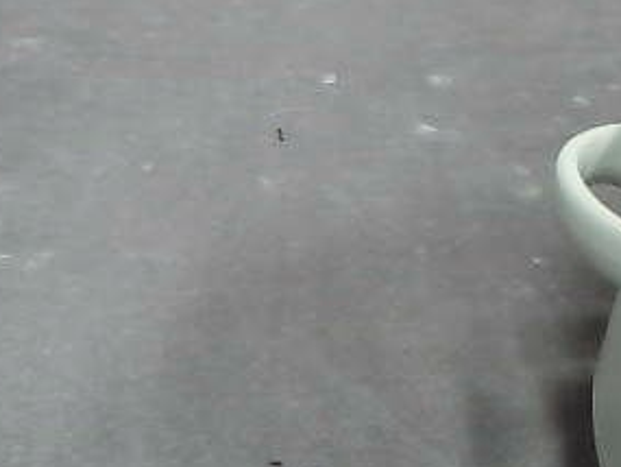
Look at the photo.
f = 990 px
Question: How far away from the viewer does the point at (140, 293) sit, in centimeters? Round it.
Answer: Approximately 38 centimeters.

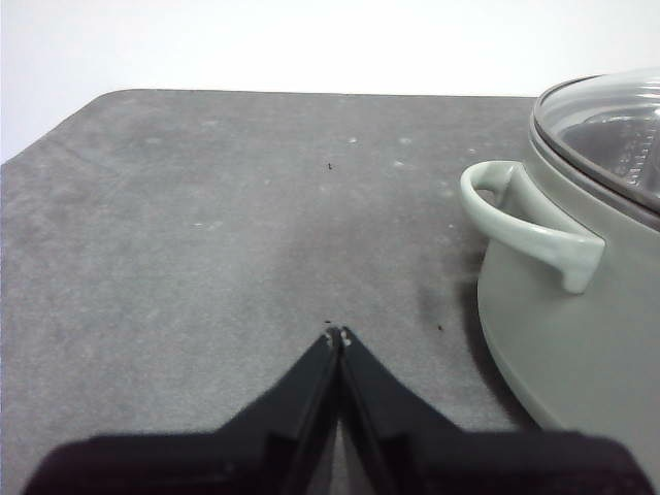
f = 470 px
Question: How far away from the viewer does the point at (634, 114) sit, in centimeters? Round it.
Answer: Approximately 29 centimeters.

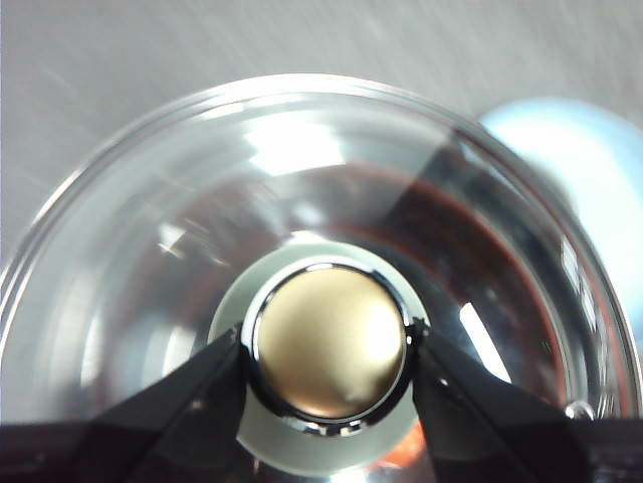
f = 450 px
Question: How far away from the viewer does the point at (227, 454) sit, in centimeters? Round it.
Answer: Approximately 11 centimeters.

